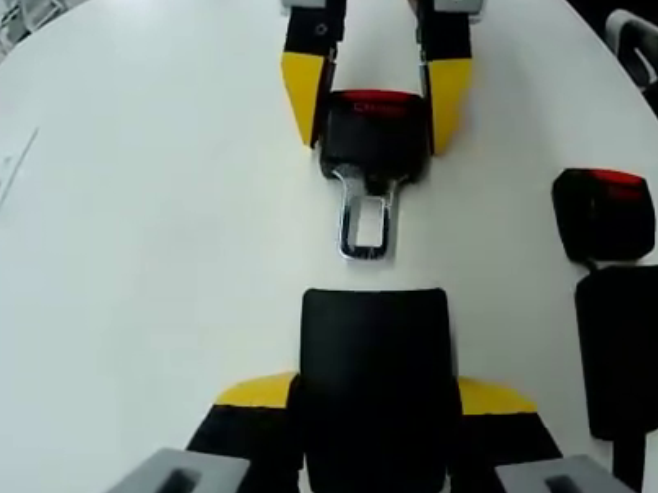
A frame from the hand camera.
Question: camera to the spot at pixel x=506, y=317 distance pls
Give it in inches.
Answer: 5.1 in.

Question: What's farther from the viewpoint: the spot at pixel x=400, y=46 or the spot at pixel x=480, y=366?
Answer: The spot at pixel x=400, y=46.

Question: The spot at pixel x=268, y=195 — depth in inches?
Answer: 6.6 in.

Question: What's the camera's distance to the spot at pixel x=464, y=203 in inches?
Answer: 6.1 in.

